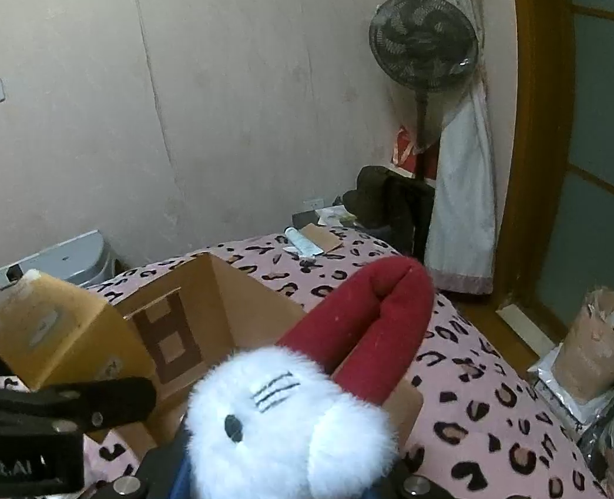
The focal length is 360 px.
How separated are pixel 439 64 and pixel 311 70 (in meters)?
0.444

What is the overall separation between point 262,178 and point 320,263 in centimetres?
76.9

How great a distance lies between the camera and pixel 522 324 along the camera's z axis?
1.204m

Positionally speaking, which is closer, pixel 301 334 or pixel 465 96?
pixel 301 334

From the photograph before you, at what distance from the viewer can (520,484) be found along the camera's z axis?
0.828ft

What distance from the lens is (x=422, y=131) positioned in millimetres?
1230

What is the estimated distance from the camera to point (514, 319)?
4.044 ft

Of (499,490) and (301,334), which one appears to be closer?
(301,334)

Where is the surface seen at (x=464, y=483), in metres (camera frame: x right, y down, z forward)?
(0.155, 0.207, 0.263)

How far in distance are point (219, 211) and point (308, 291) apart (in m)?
0.861

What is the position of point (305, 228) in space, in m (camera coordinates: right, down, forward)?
(-0.003, -0.042, 0.746)

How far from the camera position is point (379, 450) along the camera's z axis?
0.065 metres

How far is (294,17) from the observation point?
42.45 inches

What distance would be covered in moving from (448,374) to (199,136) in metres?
1.082

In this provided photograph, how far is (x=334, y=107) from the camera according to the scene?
128.9cm

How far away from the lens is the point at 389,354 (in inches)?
3.41

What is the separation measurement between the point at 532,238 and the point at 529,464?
1.105m

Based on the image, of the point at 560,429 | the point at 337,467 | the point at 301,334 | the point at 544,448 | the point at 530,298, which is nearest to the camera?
the point at 337,467

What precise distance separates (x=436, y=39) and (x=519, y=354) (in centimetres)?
106.8

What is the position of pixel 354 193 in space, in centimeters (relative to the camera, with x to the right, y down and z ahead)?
(18.0, -21.4, 135.8)

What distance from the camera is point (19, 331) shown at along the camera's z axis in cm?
11.2

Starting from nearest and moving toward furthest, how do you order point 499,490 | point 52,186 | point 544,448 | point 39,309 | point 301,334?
1. point 301,334
2. point 39,309
3. point 499,490
4. point 544,448
5. point 52,186

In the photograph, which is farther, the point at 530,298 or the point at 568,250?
the point at 530,298
